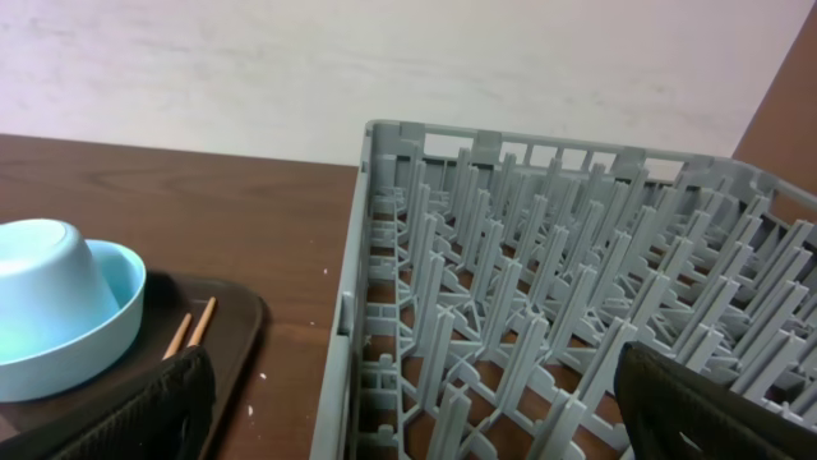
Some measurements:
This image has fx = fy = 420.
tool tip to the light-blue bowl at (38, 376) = 10 inches
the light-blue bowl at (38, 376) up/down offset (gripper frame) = 4 inches down
